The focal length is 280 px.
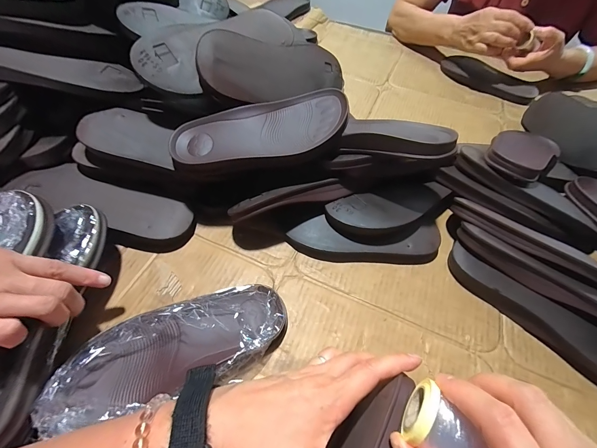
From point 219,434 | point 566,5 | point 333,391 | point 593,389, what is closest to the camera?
point 219,434

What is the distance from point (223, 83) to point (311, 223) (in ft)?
0.611

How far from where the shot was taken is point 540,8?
649 mm

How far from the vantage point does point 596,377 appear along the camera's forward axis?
0.276 m

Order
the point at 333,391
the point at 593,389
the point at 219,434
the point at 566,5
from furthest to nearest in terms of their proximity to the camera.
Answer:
the point at 566,5
the point at 593,389
the point at 333,391
the point at 219,434

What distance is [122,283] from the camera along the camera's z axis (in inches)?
12.19

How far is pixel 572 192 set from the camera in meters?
0.406

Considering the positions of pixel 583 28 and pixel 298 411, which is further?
pixel 583 28

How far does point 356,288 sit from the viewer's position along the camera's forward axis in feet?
1.058

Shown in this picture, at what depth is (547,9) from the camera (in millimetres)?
650

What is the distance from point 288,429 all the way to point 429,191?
32.2 centimetres

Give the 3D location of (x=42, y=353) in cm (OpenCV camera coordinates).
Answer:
(-20.5, 10.4, 22.8)

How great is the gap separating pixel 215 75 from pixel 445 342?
1.224ft

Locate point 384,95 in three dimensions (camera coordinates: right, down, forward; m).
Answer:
(0.173, -0.260, 0.576)

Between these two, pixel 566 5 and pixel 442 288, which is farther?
pixel 566 5

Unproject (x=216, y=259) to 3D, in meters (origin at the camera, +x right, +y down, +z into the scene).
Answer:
(-0.097, 0.042, 0.334)

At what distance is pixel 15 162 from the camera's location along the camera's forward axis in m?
0.328

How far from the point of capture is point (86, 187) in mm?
346

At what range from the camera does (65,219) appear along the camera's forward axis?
285 millimetres

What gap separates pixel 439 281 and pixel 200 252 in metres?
0.283

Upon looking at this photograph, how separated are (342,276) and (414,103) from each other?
0.422 metres

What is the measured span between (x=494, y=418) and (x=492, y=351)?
0.182 metres

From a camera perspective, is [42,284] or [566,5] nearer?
[42,284]
